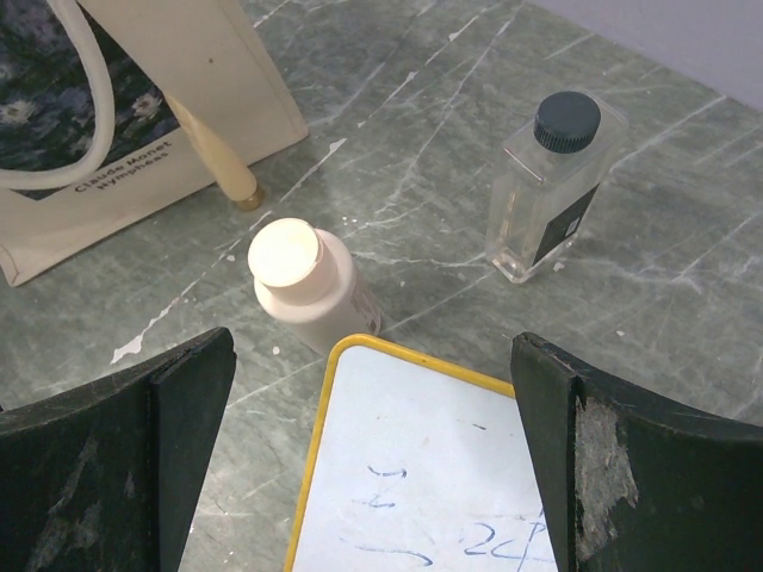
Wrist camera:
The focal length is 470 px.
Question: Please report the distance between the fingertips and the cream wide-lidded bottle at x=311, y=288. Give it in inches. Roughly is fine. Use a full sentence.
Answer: The cream wide-lidded bottle at x=311, y=288 sits 6 inches from the gripper's fingertips.

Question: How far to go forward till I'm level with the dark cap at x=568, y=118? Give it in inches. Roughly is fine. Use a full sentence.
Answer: To be level with the dark cap at x=568, y=118, the gripper must still advance 6 inches.

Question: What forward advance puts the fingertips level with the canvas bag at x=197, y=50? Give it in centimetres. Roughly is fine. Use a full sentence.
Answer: The gripper's remaining advance to be level with the canvas bag at x=197, y=50 is 32 centimetres.

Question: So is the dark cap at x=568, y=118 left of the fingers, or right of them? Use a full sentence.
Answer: To center on the dark cap at x=568, y=118, the arm must translate right.

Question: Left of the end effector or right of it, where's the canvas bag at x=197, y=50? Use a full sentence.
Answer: Relative to my fingers, the canvas bag at x=197, y=50 is on my left.

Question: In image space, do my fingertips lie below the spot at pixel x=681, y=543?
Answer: No.

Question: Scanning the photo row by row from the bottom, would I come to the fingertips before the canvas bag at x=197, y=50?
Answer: Yes.

